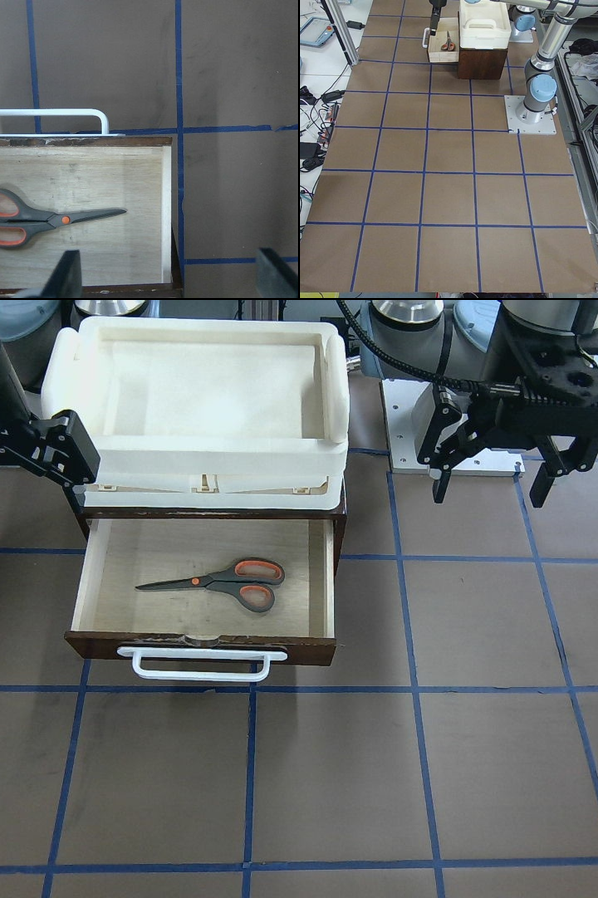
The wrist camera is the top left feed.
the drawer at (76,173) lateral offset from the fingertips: Left 0.106 meters
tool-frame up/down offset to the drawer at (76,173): Up 0.004 meters
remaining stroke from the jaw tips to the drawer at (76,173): 0.231 meters
